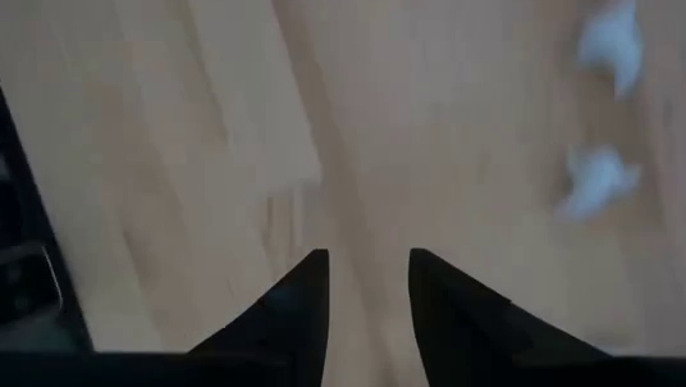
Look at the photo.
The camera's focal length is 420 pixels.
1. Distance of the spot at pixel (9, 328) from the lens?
Looks like 8.9 inches.
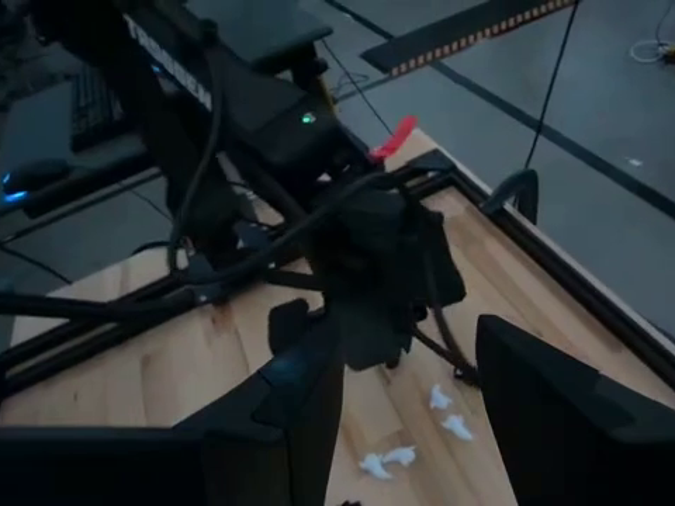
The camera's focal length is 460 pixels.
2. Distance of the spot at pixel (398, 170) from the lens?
Looks like 30.3 inches.
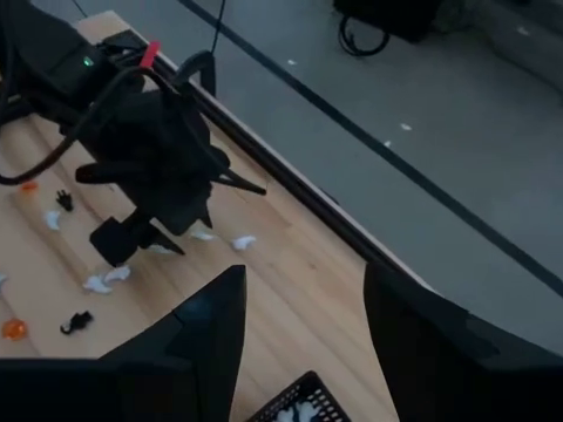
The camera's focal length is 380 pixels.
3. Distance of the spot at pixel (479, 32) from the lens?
Looks like 102.8 inches.
